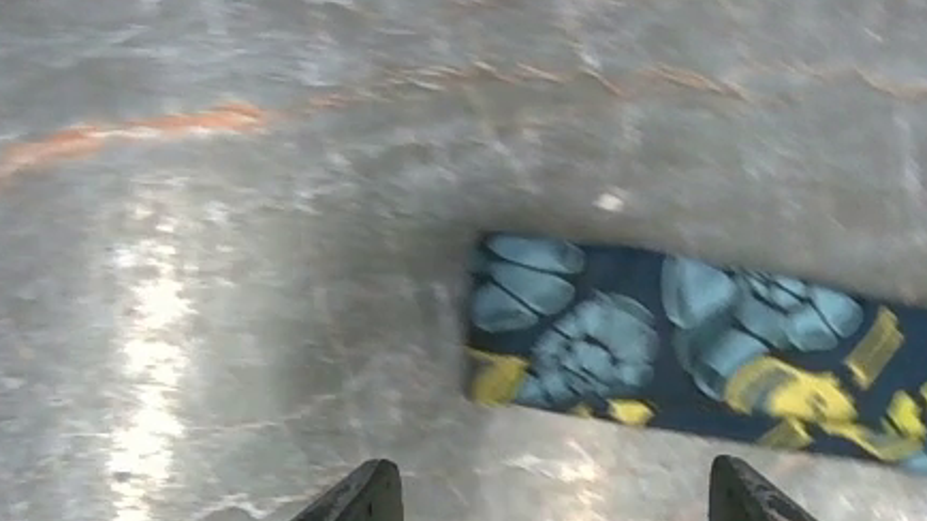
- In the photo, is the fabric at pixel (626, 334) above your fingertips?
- Yes.
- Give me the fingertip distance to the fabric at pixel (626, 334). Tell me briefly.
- The gap is 65 mm.
